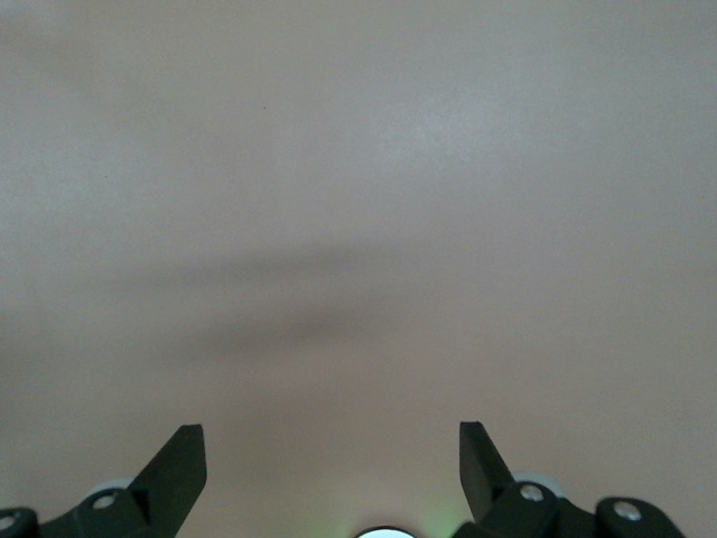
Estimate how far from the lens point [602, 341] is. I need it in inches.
The camera is 24.7 in from point [602, 341].
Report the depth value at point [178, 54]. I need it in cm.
57.4 cm, roughly.
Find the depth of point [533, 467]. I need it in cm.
That's 67.5 cm.
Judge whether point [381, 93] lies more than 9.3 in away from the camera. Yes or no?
yes
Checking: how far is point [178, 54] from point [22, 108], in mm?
Best guess: 236 mm.
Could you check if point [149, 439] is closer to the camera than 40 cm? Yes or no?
no
